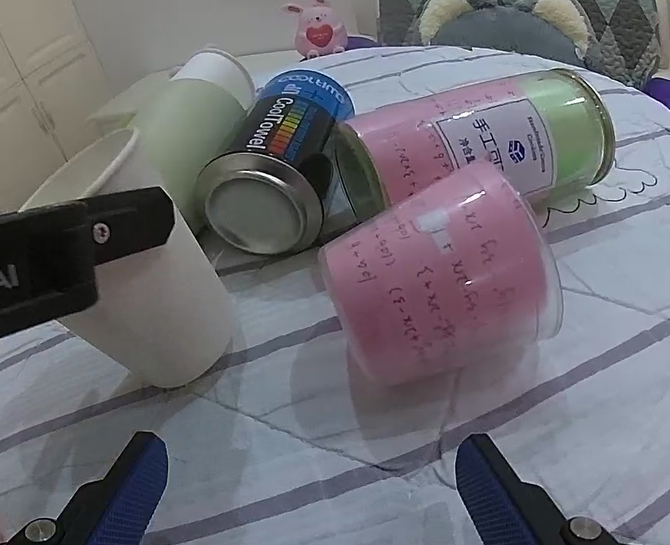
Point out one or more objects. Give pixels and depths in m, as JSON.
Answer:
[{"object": "striped round cushion", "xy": [607, 406], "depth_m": 0.131}]

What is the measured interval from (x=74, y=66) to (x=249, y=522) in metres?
2.081

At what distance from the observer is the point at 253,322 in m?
0.193

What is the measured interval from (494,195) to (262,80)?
1.205 feet

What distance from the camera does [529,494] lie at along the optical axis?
80 mm

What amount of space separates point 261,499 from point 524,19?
91.0cm

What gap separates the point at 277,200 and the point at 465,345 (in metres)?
0.106

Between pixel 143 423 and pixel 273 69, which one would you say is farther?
pixel 273 69

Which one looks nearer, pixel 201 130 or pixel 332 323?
pixel 332 323

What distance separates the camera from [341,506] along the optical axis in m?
0.127

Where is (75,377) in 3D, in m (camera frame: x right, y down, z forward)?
(-0.125, 0.048, 0.185)

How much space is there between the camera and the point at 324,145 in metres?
0.216

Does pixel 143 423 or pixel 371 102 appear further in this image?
pixel 371 102

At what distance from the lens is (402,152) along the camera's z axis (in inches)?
6.65

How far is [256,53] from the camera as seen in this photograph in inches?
55.58

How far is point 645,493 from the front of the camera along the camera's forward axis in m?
0.105

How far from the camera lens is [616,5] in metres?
0.683

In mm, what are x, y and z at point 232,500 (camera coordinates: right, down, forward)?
(-34, 76, 134)
